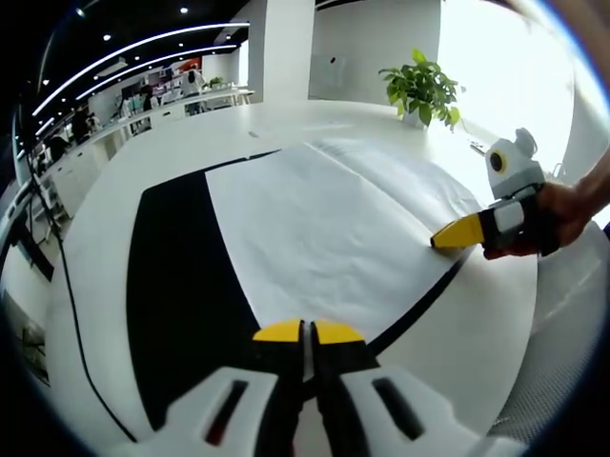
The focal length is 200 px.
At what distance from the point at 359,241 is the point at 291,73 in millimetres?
2978

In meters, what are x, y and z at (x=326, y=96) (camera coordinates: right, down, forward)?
(0.322, -2.246, 2.886)

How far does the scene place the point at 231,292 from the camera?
0.135 m

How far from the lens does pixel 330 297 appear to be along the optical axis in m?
0.135

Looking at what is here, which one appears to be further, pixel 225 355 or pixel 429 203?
pixel 429 203

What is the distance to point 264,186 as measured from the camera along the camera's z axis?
238 millimetres

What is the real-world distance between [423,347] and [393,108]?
160.4cm

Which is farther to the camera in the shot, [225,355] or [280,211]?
[280,211]

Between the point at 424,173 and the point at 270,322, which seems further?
the point at 424,173

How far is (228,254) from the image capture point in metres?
0.161

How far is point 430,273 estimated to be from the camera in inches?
5.83

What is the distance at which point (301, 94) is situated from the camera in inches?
99.29

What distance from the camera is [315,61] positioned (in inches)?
102.88

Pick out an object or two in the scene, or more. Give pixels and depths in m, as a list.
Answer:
- green potted plant (419,86): 0.570 m

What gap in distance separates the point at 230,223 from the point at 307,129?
372mm

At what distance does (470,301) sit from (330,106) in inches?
37.81

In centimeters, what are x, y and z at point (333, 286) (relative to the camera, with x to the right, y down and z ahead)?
(1.9, 4.2, 14.2)

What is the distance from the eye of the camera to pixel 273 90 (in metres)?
2.252
